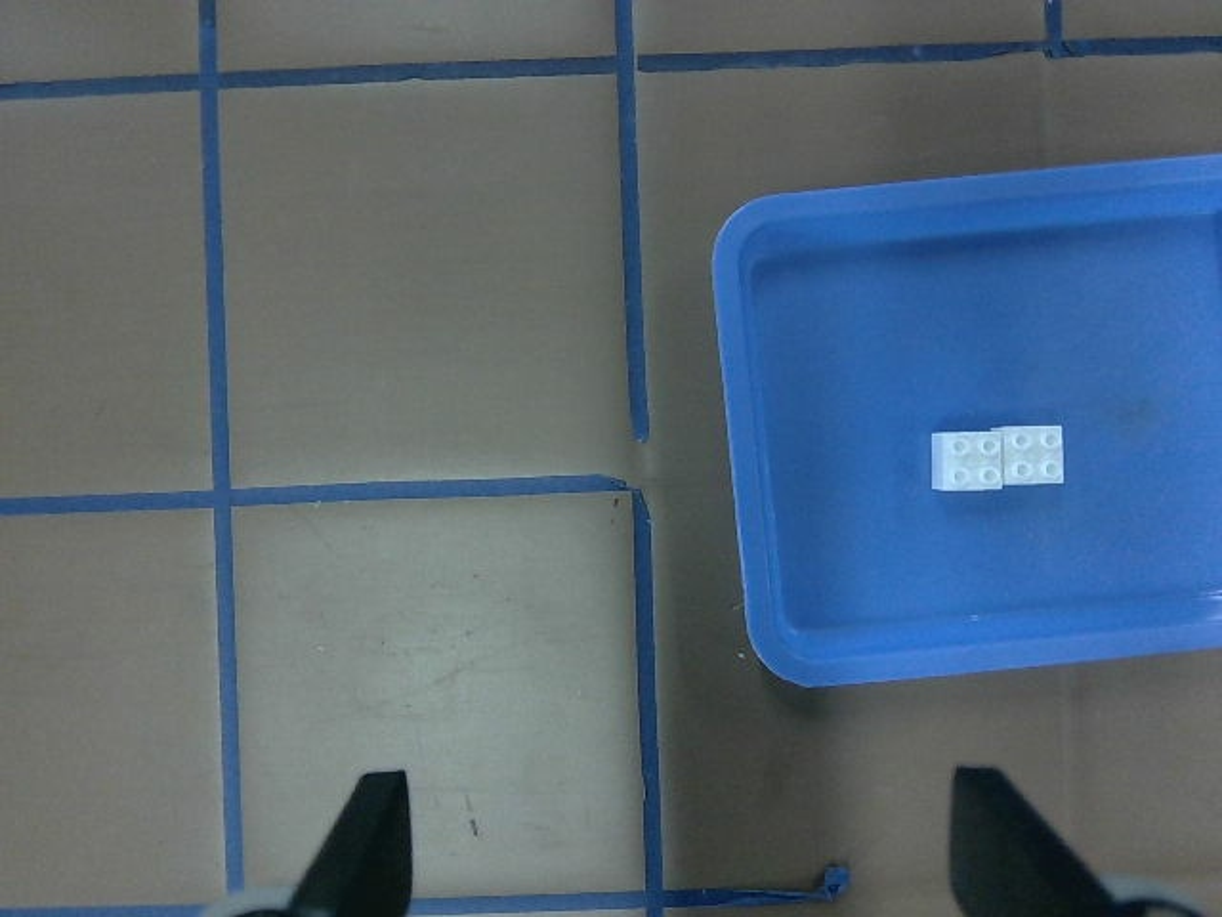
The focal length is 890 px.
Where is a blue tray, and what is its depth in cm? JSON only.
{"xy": [892, 314], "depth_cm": 50.7}
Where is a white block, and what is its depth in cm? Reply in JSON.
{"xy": [965, 457], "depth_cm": 48.7}
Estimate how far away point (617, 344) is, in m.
0.51
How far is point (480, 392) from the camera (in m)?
0.51
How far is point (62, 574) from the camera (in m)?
0.51
